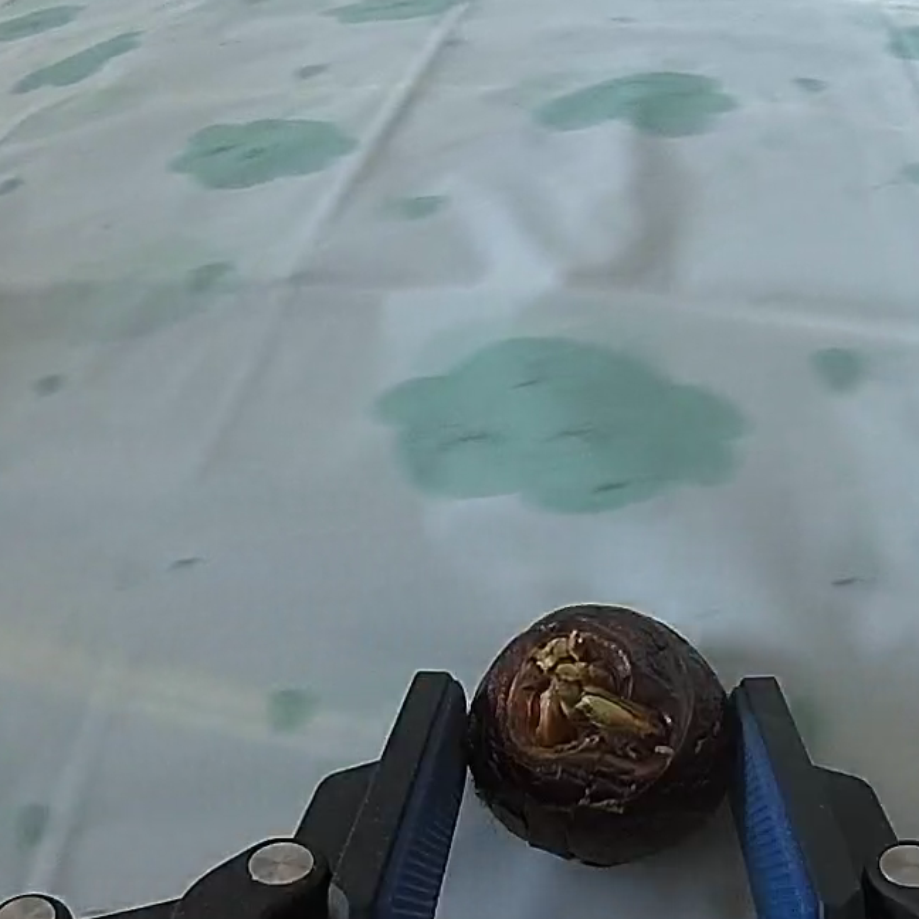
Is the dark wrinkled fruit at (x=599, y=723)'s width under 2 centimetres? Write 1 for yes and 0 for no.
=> 0
